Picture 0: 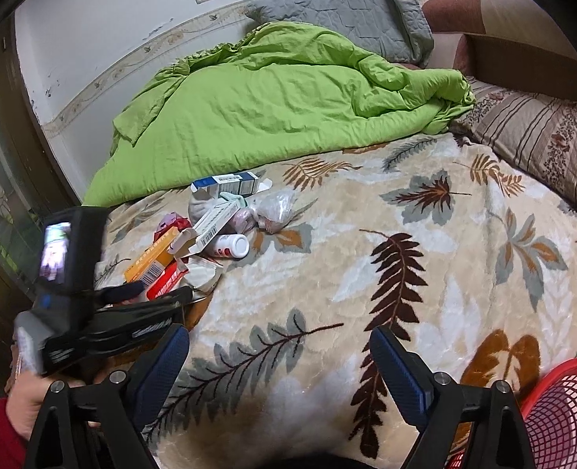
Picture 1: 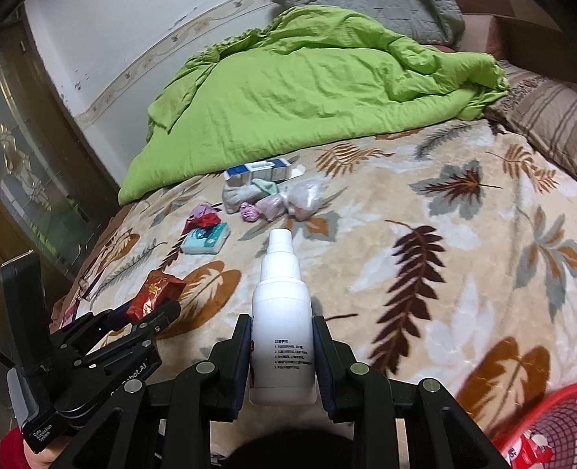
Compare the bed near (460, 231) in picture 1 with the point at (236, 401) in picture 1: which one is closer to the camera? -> the point at (236, 401) in picture 1
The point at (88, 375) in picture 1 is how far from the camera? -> 3.4 inches
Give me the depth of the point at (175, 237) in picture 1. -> 17.1 inches
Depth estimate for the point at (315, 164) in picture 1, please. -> 18.5 inches
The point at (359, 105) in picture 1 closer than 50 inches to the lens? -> yes
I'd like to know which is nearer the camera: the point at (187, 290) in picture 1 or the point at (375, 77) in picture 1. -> the point at (187, 290) in picture 1
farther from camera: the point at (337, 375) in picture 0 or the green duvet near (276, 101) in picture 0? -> the green duvet near (276, 101) in picture 0
